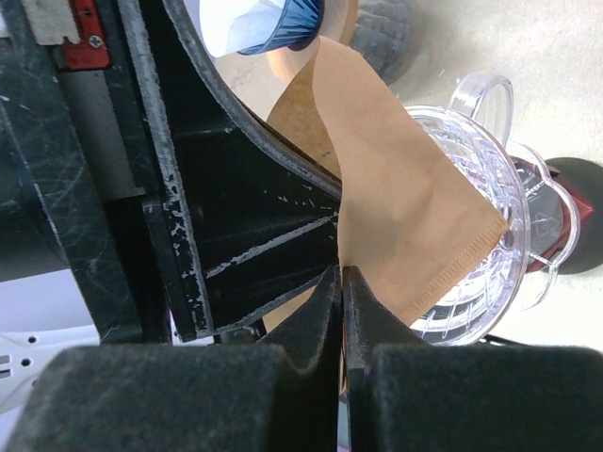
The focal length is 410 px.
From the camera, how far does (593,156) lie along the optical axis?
0.284m

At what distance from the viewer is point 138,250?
10.8 centimetres

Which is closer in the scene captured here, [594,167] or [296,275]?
[296,275]

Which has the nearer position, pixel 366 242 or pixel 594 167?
pixel 366 242

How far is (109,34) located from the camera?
84 millimetres

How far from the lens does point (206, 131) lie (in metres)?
0.104

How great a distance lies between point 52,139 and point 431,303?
125 mm

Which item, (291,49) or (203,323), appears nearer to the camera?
(203,323)

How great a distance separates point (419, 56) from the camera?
1.329 ft

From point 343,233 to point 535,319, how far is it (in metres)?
0.269

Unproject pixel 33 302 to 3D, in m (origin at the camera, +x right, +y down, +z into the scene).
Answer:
(-0.385, 0.112, 0.630)

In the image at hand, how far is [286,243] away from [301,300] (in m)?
0.024

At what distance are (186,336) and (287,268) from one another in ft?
0.125

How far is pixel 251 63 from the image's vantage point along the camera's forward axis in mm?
646

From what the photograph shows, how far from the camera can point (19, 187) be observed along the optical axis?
9.5 cm

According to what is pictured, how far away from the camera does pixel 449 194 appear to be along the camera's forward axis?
0.147 meters

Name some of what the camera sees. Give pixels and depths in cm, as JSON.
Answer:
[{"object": "filter", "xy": [401, 198], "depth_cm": 14.2}, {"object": "handle", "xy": [573, 222], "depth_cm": 18.5}, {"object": "deep-blue dripper", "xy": [290, 24], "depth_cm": 34.0}]

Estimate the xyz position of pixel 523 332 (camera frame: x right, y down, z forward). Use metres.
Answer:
(0.189, 0.091, 0.327)
